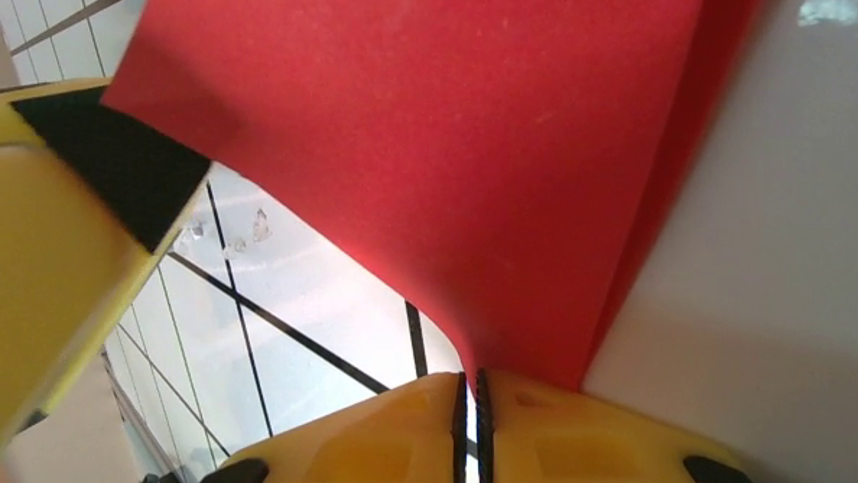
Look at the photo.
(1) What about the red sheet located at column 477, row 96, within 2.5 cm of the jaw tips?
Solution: No
